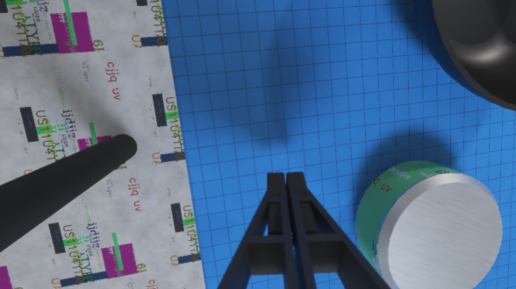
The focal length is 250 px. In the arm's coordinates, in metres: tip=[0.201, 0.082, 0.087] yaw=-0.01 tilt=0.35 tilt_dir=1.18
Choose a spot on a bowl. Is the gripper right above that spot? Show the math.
Bowl: at (490, 3)
Where the gripper would land: (276, 165)
Error right in the image ≈ 0.145 m
Error up in the image ≈ 0.104 m
Image right, in the arm's axes = (cos(yaw), sin(yaw)) = (cos(-0.01), sin(-0.01)) = (1.000, -0.010)
Image up, in the arm's axes = (-sin(yaw), cos(yaw)) = (0.010, 1.000)
Move = error right · image right + error up · image up = 0.145 · (1.000, -0.010) + 0.104 · (0.010, 1.000) = (0.146, 0.103) m
Target = tip + move = (0.201, 0.082) + (0.146, 0.103) = (0.347, 0.185) m
Distance to move = √(0.146² + 0.103²) = 0.179 m
Lined up (within 0.02 m)? 0.179 ≥ 0.02, so no
